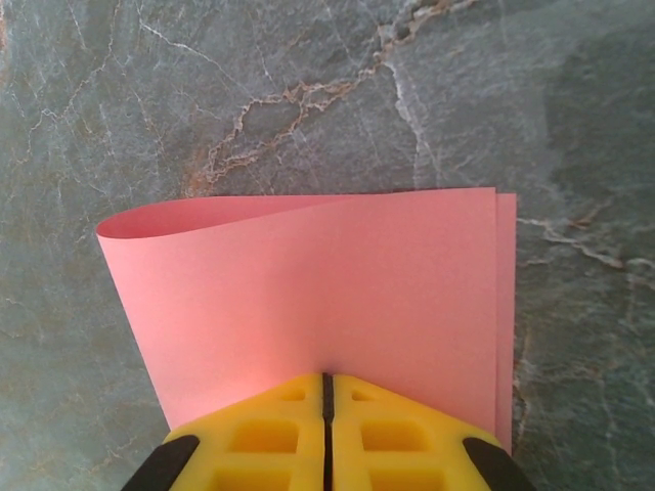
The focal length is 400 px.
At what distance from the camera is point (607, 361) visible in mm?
60

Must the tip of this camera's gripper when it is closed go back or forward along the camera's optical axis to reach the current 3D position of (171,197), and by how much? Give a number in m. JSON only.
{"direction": "forward", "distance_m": 0.018}

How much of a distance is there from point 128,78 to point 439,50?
88 mm

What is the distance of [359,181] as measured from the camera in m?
0.077

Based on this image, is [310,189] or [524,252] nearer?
[524,252]

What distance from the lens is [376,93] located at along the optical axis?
0.071 m

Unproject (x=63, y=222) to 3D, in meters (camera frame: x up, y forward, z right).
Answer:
(0.008, 0.154, -0.104)

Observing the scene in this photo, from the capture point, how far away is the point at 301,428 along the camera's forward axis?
0.219ft

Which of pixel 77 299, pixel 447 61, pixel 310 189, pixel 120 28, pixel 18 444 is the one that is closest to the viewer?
pixel 447 61

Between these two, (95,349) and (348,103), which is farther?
(95,349)

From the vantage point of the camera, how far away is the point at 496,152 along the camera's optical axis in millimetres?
62

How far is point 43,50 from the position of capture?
132mm

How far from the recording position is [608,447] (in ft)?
0.207

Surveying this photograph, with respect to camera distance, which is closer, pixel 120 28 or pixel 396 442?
pixel 396 442

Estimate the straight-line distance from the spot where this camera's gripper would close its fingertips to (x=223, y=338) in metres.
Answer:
0.032

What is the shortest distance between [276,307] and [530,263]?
0.176 ft

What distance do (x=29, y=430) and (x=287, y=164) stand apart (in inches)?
11.20

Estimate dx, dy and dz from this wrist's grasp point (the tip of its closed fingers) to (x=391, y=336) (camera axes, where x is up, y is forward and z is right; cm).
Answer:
(1.7, -1.4, 1.1)

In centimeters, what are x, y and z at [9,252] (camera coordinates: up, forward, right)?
(-0.5, 19.6, -15.9)

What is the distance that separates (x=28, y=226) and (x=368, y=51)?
0.582 feet

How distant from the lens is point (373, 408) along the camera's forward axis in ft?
0.238

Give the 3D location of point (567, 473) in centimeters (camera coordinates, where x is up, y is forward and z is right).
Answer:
(-3.9, 6.8, 4.0)

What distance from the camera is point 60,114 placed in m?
0.135

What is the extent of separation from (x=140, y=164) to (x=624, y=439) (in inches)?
4.98

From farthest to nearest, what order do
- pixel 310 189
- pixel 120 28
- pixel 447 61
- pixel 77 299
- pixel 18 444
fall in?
pixel 18 444
pixel 77 299
pixel 120 28
pixel 310 189
pixel 447 61

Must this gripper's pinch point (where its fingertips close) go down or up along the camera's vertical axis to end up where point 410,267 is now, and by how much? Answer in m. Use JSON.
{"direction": "up", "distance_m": 0.031}
